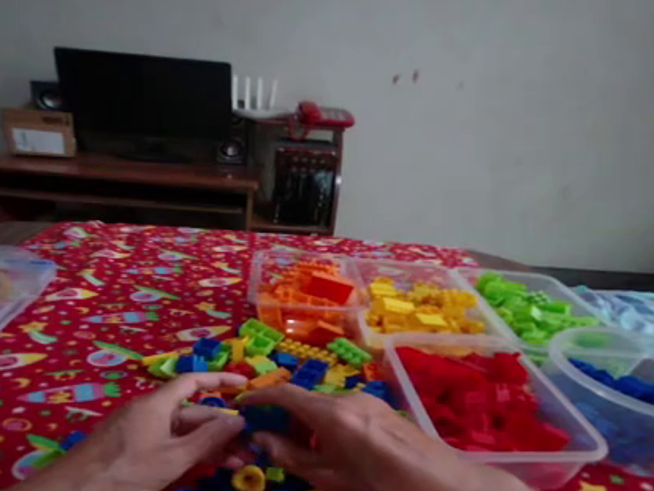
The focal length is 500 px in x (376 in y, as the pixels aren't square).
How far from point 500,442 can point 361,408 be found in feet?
0.51

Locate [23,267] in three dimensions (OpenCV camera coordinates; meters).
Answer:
(-0.333, 0.032, 0.542)

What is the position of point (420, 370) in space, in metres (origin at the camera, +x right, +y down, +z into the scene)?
(0.074, 0.129, 0.374)

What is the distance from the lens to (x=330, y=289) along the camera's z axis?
522 millimetres

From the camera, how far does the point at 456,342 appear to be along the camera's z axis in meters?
0.47

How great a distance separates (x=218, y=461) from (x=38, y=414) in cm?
17.0

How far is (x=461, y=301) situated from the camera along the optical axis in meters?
0.55

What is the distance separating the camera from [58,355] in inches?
16.72

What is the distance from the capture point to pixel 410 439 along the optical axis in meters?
0.23

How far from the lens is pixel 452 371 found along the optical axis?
373 mm

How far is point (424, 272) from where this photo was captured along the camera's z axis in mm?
750

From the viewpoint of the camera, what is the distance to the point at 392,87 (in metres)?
1.88

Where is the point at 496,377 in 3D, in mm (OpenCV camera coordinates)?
(134, 137, 377)

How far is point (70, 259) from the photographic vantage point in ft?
2.14
